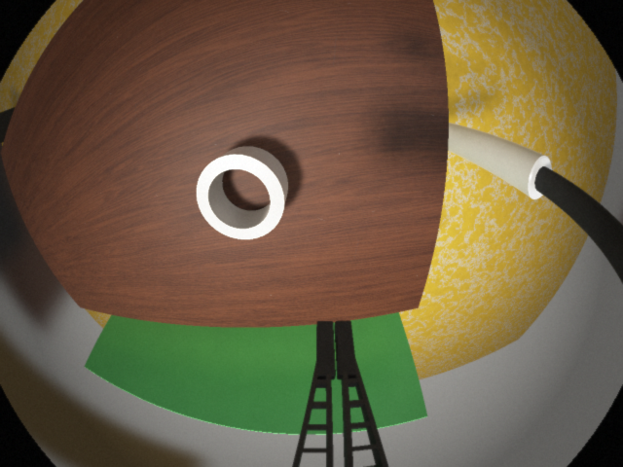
Point (102, 242) has a depth from the camera of 33 centimeters.
The real-world distance between point (342, 268) and point (102, 242) is approximately 53 centimeters.
The 3D distance between point (336, 233) and point (80, 296) comes to 102 centimeters.
Point (451, 223) lies at roughly 126 centimeters from the camera.
In this image, the depth of point (342, 268) is roughly 35 centimeters.
The camera is separated from point (364, 64) by 19 centimeters.
Of the two, point (80, 296) and point (420, 182), the farther is point (80, 296).
